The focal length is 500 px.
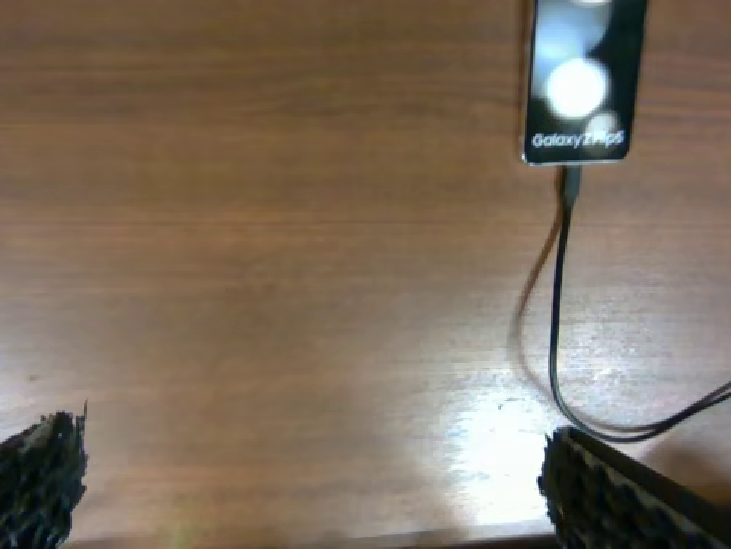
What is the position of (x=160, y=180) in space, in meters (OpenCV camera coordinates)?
(-0.117, -0.053, 0.273)

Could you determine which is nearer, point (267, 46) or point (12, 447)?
point (12, 447)

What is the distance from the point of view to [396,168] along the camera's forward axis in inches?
11.83

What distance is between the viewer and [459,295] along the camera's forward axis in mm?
330

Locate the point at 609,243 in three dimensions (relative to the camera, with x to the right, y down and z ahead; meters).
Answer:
(0.162, -0.021, 0.344)

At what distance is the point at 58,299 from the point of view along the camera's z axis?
276 mm

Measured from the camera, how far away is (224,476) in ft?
1.07

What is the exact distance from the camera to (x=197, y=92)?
26.6cm

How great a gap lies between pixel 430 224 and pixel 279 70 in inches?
5.02

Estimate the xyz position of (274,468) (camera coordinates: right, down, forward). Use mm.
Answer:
(-62, 133, 334)

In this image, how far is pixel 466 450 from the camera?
36.2 cm

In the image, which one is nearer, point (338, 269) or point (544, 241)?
point (338, 269)

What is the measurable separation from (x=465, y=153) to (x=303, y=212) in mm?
105

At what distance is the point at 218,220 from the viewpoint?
285 mm

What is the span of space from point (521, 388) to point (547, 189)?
13.8 centimetres

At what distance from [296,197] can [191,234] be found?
2.58 inches

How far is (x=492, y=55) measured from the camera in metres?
0.30

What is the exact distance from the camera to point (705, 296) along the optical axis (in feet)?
1.22

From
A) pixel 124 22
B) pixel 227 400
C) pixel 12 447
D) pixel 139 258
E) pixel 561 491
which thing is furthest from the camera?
pixel 227 400

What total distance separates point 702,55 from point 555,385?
231 millimetres

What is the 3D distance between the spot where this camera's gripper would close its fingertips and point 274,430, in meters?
0.25

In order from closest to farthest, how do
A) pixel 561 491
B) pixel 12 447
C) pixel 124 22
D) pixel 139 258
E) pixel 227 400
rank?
pixel 12 447 → pixel 561 491 → pixel 124 22 → pixel 139 258 → pixel 227 400

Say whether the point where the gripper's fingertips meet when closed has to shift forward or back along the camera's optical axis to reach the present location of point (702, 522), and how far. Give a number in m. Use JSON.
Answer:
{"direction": "back", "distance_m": 0.030}

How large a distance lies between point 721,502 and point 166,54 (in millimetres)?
531

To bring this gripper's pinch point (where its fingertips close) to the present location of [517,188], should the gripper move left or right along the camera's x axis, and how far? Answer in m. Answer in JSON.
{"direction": "right", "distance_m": 0.104}

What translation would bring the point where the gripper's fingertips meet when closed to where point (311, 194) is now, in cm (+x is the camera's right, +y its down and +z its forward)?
(-2.4, -8.1, 19.9)

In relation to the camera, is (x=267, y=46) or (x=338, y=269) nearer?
(x=267, y=46)
